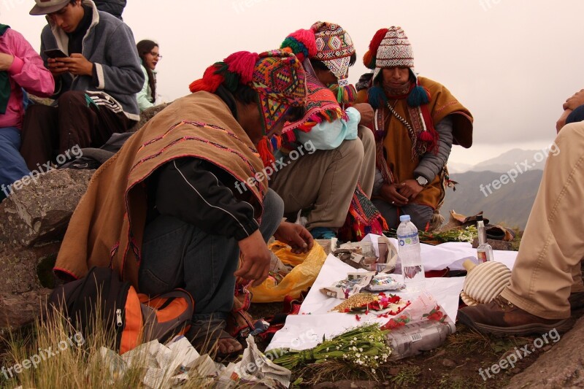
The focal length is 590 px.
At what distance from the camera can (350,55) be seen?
537 centimetres

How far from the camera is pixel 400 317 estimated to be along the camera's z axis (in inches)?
114

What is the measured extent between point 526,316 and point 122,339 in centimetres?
180

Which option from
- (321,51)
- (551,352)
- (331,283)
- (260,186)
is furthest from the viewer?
(321,51)

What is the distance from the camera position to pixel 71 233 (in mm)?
2865

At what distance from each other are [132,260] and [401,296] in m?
1.54

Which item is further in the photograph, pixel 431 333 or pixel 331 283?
pixel 331 283

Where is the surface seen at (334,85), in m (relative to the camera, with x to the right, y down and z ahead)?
(0.38, -0.98, 5.28)

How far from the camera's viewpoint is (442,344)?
279cm

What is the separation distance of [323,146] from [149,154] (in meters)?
2.44

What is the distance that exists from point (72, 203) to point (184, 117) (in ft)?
3.22

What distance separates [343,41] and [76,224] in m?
3.22

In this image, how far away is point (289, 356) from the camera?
271 centimetres

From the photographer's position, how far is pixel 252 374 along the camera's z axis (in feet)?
7.95

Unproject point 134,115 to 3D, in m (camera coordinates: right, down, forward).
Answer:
(-1.24, -0.62, 4.65)

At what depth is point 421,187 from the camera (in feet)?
19.0

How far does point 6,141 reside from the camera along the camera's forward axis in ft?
12.7

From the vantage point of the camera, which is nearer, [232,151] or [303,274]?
[232,151]

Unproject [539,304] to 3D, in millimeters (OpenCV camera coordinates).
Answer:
(1097, 488, 2604)

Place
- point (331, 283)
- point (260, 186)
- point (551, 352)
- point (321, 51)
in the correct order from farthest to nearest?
point (321, 51), point (331, 283), point (260, 186), point (551, 352)

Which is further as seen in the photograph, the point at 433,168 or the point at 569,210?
the point at 433,168

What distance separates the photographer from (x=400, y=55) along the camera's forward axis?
568 centimetres

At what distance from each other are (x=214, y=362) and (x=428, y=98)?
13.3 feet
